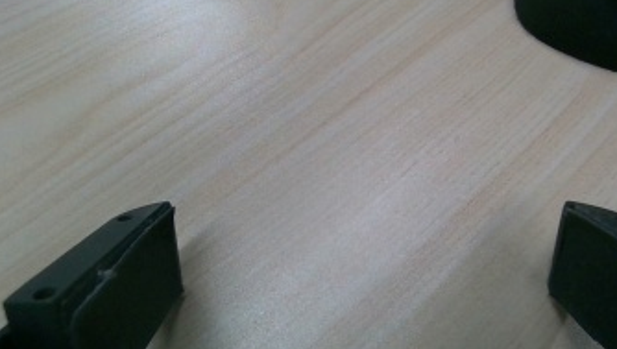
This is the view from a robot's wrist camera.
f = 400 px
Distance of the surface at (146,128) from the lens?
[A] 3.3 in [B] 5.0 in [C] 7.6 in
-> [B] 5.0 in
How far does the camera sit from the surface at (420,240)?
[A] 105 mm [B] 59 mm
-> [A] 105 mm
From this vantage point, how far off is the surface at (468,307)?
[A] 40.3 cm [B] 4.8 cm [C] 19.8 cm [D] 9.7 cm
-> [D] 9.7 cm
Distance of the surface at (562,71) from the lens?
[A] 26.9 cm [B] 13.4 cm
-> [B] 13.4 cm
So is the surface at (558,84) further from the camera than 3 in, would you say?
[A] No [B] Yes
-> [B] Yes
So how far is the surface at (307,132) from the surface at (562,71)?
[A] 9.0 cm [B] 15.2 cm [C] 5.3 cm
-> [A] 9.0 cm
